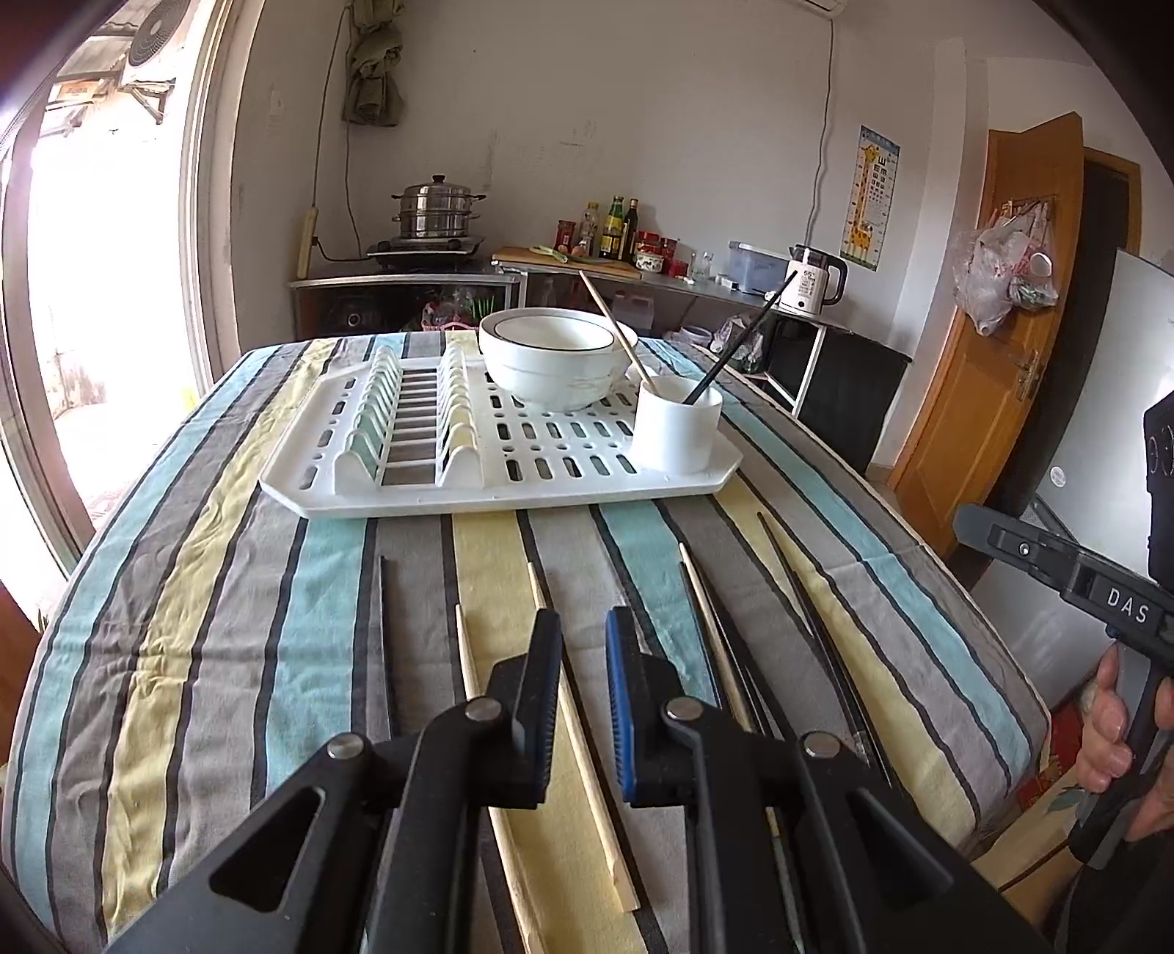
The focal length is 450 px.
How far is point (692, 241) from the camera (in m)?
1.48
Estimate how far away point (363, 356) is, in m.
0.51
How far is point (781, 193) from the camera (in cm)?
134.7
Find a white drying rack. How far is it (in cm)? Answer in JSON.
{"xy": [514, 500], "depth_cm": 29.0}
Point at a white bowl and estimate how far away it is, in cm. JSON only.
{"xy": [551, 368], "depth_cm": 36.3}
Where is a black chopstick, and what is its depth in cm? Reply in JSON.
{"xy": [386, 639], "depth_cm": 20.8}
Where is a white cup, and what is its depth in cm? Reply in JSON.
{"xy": [676, 434], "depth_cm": 33.1}
